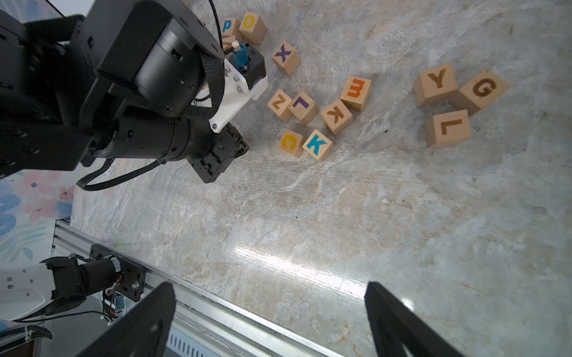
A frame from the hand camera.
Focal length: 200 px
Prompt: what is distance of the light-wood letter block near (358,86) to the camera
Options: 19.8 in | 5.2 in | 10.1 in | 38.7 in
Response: 10.1 in

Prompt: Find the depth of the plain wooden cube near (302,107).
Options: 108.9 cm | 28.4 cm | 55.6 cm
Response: 28.4 cm

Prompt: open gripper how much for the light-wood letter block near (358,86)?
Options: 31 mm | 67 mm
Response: 31 mm

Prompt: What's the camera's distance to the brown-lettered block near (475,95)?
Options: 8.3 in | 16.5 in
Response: 8.3 in

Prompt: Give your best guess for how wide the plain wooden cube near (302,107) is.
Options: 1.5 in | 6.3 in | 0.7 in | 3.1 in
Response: 1.5 in

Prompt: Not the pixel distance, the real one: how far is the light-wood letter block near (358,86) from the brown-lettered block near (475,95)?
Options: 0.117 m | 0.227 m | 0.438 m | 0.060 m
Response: 0.117 m

